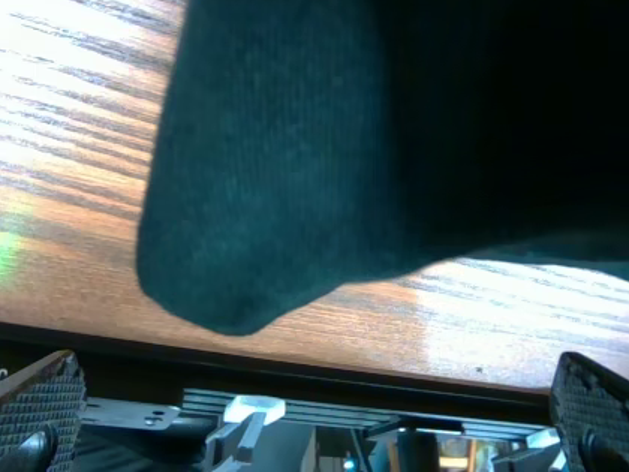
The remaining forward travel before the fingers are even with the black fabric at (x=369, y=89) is 0.019 meters.
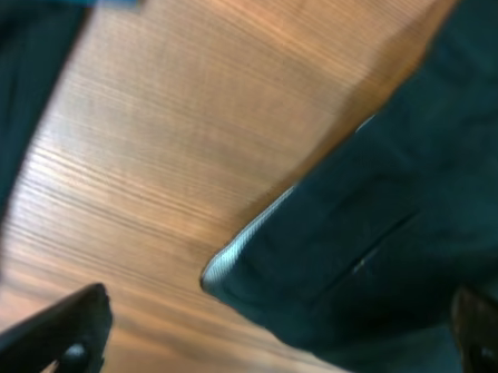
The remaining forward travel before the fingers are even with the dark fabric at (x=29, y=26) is 0.126 meters.
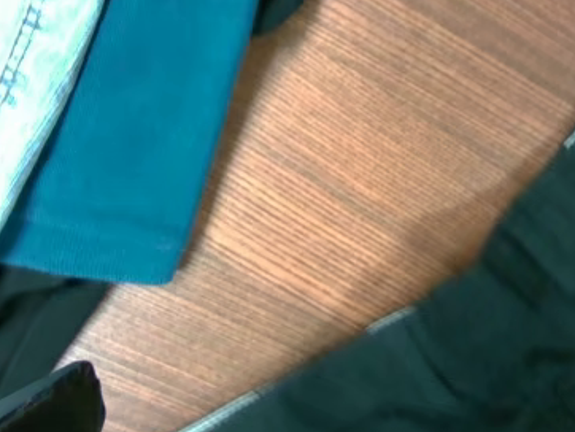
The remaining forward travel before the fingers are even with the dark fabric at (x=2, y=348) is 0.090 meters.
